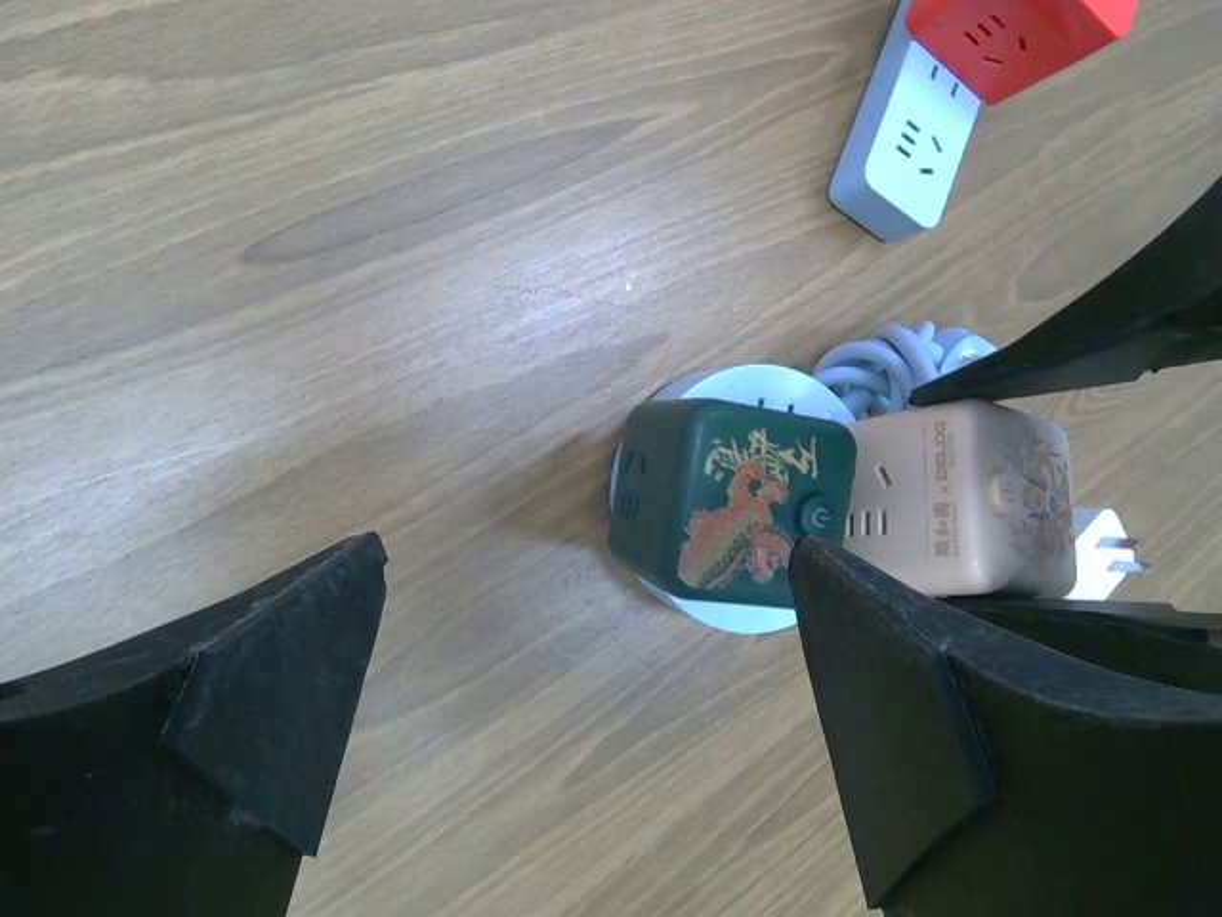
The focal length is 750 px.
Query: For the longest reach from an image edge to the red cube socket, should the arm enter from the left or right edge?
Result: Left
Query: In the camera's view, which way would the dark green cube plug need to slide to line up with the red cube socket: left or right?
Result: Right
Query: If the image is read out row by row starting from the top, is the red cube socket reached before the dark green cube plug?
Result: Yes
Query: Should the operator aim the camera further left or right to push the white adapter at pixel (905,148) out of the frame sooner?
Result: Left
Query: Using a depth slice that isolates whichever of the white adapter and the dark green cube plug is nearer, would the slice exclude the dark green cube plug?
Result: No
